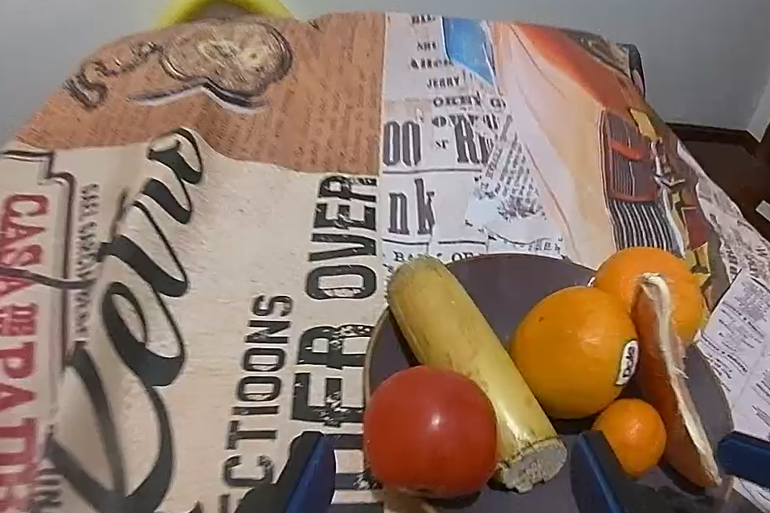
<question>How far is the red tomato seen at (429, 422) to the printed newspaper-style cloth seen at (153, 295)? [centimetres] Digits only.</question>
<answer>17.8</answer>
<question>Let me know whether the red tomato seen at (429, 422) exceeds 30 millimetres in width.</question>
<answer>Yes.</answer>
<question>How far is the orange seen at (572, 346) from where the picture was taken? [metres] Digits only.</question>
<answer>0.204</answer>
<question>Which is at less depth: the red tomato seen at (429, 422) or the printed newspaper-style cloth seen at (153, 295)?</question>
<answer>red tomato</answer>
